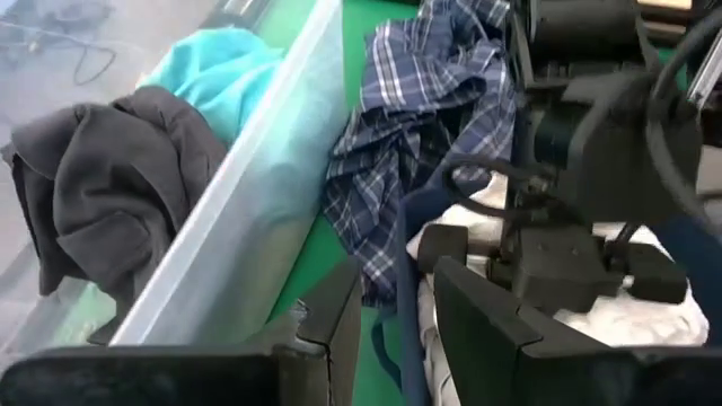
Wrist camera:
the grey garment at pixel 116,162 approach depth from the jaw tips - 195 millimetres.
closer to fingertips, the white garment at pixel 652,323 vs the teal garment at pixel 217,68 - The white garment.
